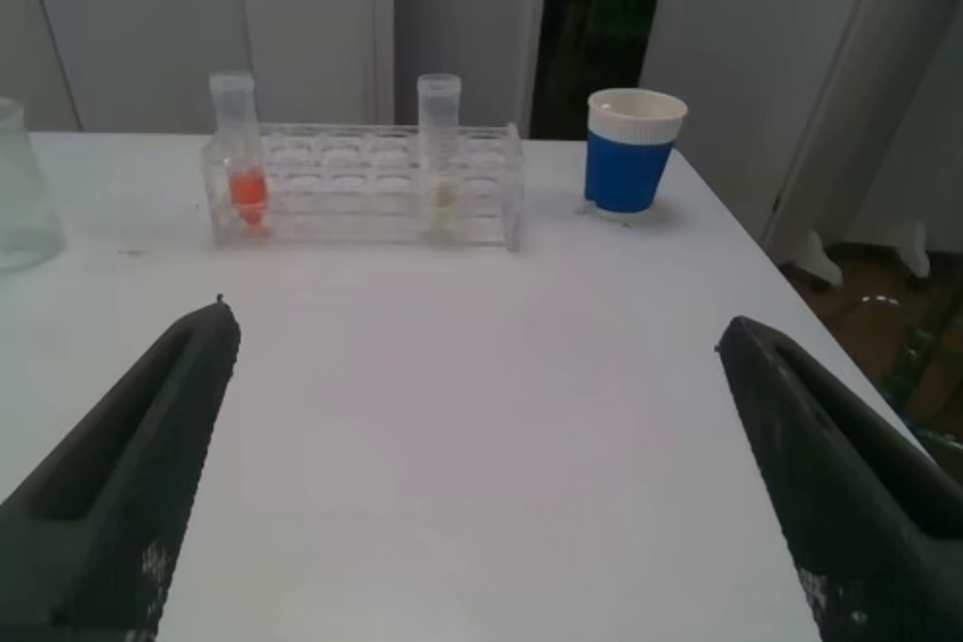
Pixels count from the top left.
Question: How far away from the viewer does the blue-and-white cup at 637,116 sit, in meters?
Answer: 0.528

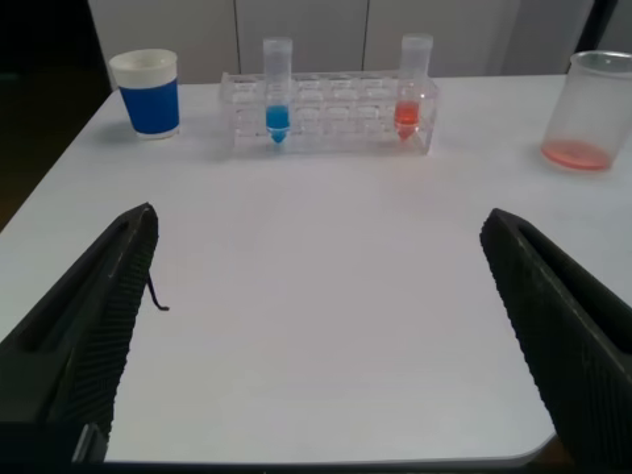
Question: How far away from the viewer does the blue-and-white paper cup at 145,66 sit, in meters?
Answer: 0.521

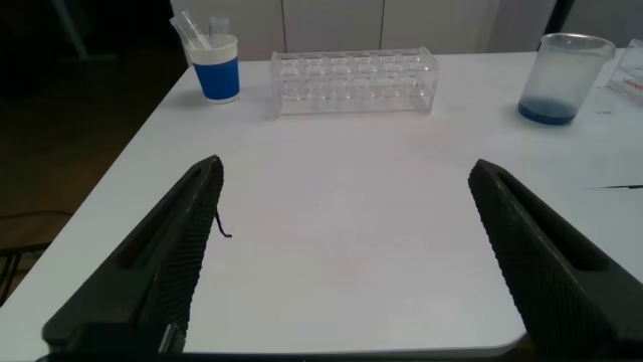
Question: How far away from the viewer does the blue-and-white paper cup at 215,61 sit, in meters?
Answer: 0.483

